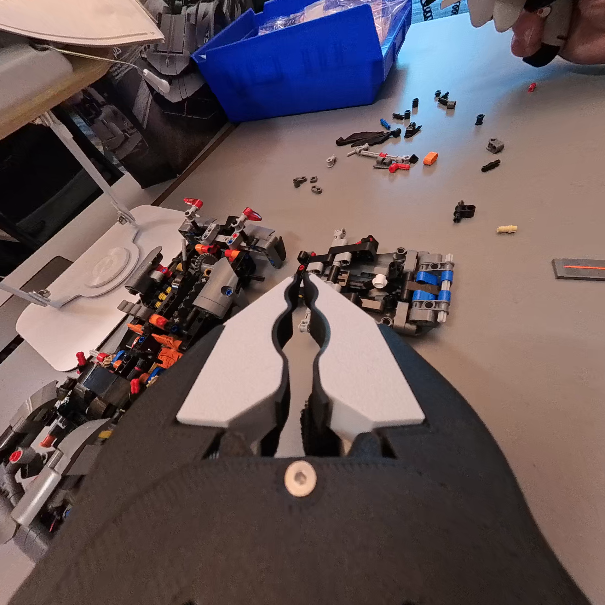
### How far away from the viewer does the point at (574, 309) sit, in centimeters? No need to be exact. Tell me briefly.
The estimated depth of the point at (574, 309) from the camera is 16 cm.

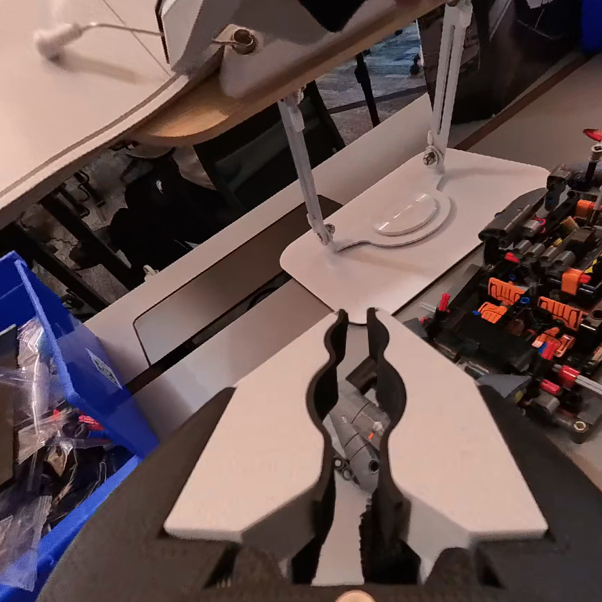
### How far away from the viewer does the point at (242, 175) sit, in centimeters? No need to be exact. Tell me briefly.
The estimated depth of the point at (242, 175) from the camera is 120 cm.

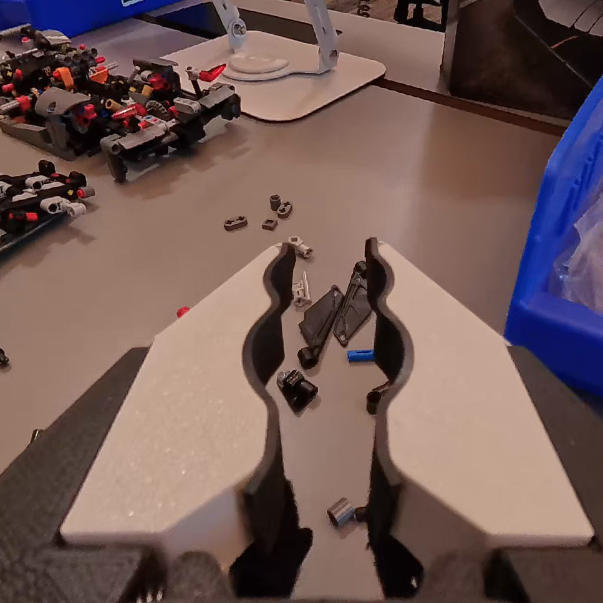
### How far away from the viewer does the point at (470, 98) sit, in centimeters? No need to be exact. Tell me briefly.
The estimated depth of the point at (470, 98) from the camera is 45 cm.

